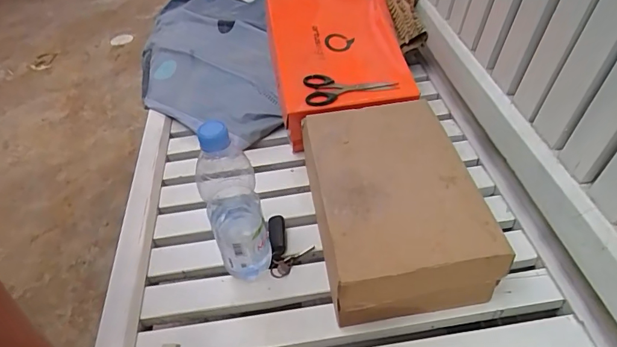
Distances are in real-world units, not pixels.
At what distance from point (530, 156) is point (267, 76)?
20.55 inches

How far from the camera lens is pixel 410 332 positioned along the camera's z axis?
563 mm

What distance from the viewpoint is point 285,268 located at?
0.632m

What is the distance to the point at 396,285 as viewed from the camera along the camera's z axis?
490 millimetres

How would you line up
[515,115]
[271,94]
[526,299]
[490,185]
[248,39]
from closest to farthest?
[526,299]
[515,115]
[490,185]
[271,94]
[248,39]

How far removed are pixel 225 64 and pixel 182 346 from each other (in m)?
0.596

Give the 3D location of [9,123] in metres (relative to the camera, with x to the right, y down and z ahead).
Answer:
(-1.149, -0.191, 1.734)

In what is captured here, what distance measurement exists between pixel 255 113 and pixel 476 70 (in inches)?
15.82

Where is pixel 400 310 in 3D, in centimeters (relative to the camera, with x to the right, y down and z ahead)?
(11.2, 16.8, 55.2)

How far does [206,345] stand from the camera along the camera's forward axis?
55.6 centimetres

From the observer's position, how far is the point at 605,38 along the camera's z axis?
491mm

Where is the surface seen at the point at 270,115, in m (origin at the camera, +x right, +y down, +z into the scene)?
(-0.072, -0.110, 0.862)

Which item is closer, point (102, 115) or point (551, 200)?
point (551, 200)

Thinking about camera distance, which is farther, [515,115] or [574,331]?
[515,115]

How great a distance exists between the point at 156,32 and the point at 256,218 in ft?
2.788

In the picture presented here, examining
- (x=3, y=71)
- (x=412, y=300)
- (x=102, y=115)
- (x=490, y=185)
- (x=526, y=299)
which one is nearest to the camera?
(x=412, y=300)

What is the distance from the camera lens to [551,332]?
1.779ft

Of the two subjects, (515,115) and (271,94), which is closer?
(515,115)

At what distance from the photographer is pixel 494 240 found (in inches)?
20.06

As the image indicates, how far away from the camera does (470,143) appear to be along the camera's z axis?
2.611ft

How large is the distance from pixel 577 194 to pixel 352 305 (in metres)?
0.290

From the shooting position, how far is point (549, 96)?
0.577 metres

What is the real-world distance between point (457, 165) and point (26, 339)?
1.666ft
